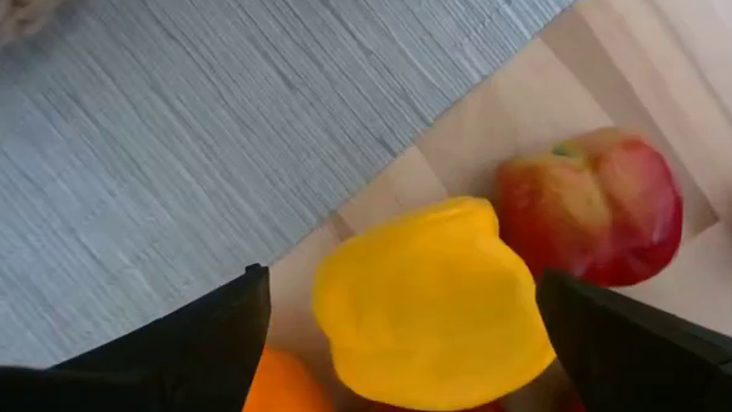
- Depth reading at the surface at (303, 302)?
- ~187 millimeters
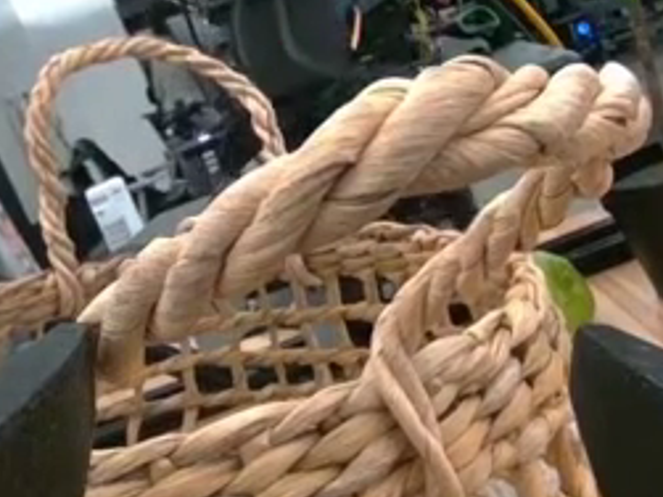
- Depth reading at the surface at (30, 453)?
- ~80 millimeters
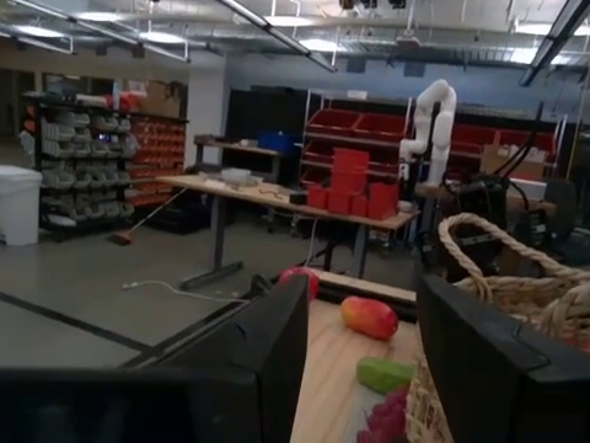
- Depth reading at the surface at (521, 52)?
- ~4016 millimeters
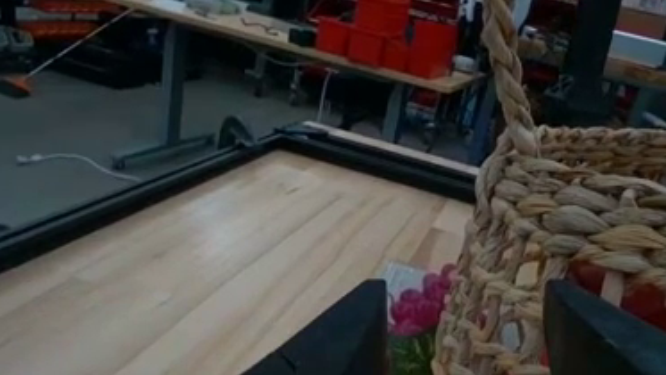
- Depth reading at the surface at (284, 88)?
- ~4541 millimeters
